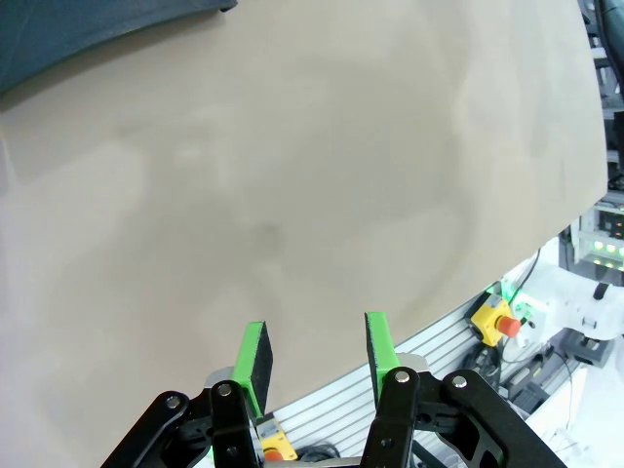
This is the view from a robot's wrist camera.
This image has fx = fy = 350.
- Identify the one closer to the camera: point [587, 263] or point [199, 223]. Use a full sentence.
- Of point [199, 223] and point [587, 263], the one nearer the lens is point [199, 223].
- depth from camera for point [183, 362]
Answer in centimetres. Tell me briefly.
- The camera depth at point [183, 362] is 31.7 cm.
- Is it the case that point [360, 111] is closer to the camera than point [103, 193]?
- no
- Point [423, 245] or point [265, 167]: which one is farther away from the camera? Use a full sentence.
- Of point [423, 245] and point [265, 167], the more remote from the camera is point [423, 245].
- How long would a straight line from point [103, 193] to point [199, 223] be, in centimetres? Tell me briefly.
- The Euclidean distance from point [103, 193] to point [199, 223] measures 8.9 cm.
